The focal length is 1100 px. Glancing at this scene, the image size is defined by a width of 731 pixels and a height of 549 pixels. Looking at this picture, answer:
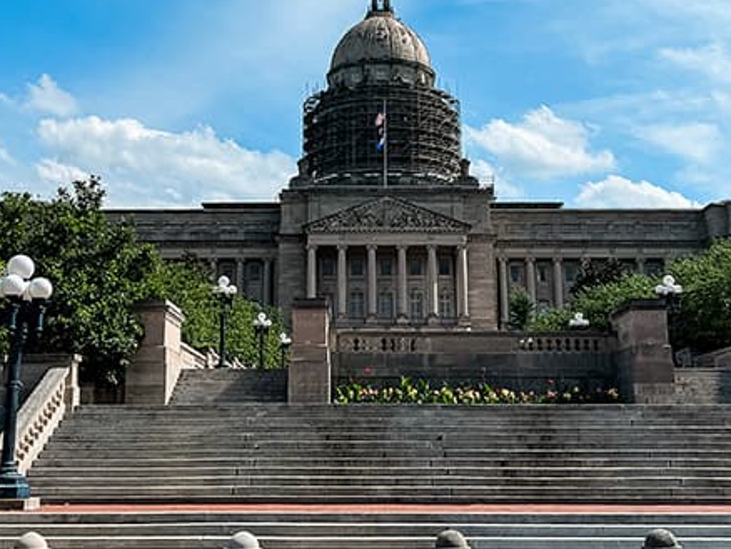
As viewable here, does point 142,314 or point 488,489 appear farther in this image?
point 142,314

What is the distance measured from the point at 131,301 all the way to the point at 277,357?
28307 millimetres

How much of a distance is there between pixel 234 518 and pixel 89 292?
13.5 m

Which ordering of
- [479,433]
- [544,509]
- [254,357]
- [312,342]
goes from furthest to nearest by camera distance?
[254,357], [312,342], [479,433], [544,509]

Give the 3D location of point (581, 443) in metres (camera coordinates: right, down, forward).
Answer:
(4.31, 3.34, 22.47)

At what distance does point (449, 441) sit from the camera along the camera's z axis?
22.6 m

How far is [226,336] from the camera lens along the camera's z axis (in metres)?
49.1

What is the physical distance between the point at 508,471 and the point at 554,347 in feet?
40.6

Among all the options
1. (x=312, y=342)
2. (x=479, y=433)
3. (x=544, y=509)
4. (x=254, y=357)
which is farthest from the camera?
(x=254, y=357)

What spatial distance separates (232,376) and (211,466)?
11035 millimetres

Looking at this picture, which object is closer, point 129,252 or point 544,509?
point 544,509

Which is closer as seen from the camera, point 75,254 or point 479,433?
point 479,433

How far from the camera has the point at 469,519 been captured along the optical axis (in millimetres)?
17169

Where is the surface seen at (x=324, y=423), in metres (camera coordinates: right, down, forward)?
(-0.87, 3.11, 23.65)

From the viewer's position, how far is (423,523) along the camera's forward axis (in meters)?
16.8

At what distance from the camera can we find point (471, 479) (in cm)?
2058

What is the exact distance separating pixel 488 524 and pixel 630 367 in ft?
48.8

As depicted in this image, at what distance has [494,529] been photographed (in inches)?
655

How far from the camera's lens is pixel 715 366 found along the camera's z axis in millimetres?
39877

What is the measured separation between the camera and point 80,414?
24558mm

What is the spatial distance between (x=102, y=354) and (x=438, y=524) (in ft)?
49.0

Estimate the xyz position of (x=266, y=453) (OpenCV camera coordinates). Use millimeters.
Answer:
(-1948, 3465, 21959)

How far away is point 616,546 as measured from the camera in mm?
16225
